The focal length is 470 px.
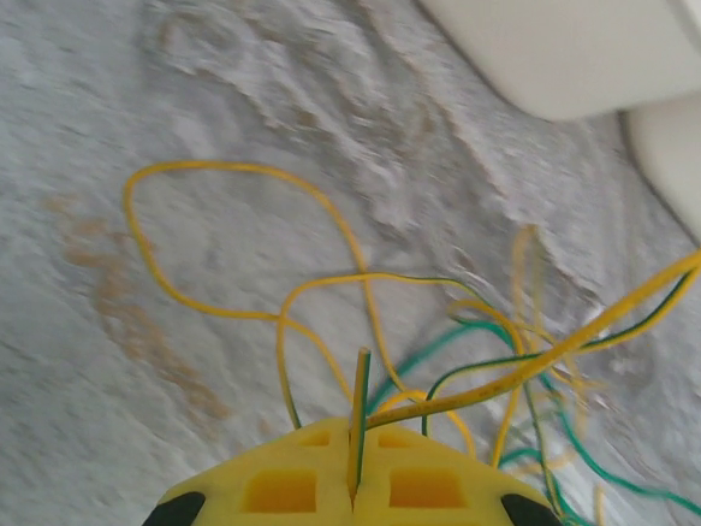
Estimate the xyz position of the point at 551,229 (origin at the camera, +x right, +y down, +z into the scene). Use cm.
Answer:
(9.0, -1.5, 21.2)

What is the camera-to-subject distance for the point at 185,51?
0.422 feet

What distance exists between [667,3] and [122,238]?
0.155 m

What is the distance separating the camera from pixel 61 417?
0.353 ft

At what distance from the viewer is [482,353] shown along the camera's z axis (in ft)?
0.602

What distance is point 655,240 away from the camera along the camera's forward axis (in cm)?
26.4

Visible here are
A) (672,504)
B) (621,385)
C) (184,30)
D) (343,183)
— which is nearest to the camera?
(184,30)

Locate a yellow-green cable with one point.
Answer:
[532, 366]

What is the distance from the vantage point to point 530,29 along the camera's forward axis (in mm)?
153

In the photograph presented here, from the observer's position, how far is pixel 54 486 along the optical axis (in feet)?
0.347

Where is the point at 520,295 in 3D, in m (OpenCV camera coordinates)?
(0.071, 0.014, 0.198)

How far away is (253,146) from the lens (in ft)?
0.451

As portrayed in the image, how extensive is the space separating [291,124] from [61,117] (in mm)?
62

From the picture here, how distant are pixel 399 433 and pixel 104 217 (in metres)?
0.087

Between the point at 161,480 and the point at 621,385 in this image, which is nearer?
the point at 161,480

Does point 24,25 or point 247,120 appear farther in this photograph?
point 247,120

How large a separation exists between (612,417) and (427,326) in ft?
0.425

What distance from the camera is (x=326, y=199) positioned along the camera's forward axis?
0.150m
